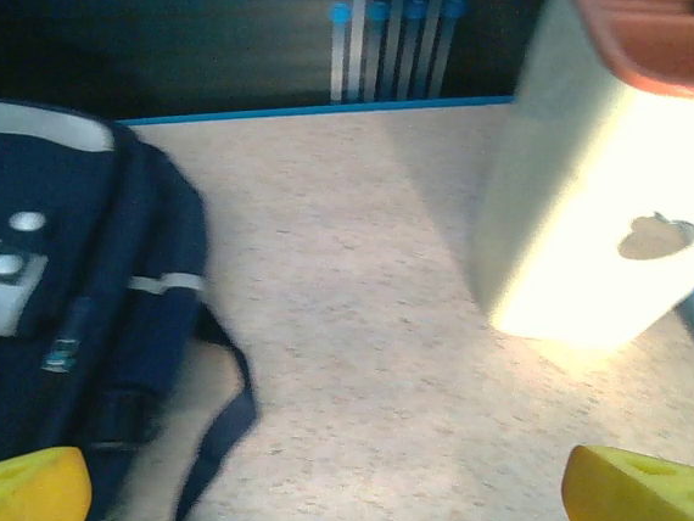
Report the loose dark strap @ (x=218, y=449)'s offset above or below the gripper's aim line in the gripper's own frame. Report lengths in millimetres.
down: 140
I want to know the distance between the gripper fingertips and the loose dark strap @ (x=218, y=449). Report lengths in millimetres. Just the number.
214
